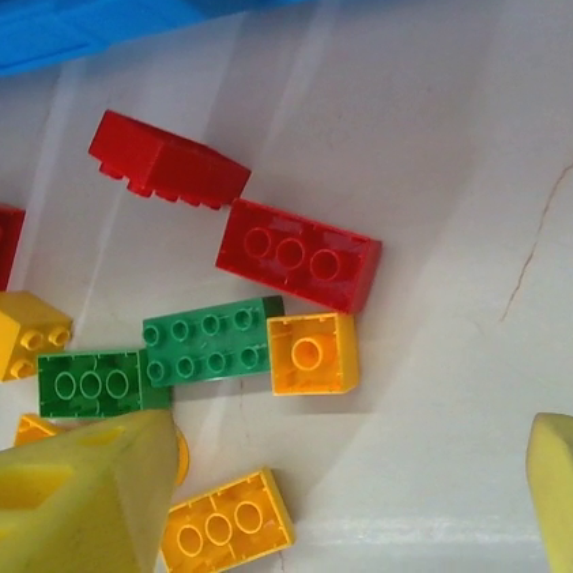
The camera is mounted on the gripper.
Should the end effector go left or right so it's aligned with the green brick at (214, 342)?
Left.

Robot self-check: advance 6 cm in gripper direction; still short of the green brick at (214, 342)?
Yes.

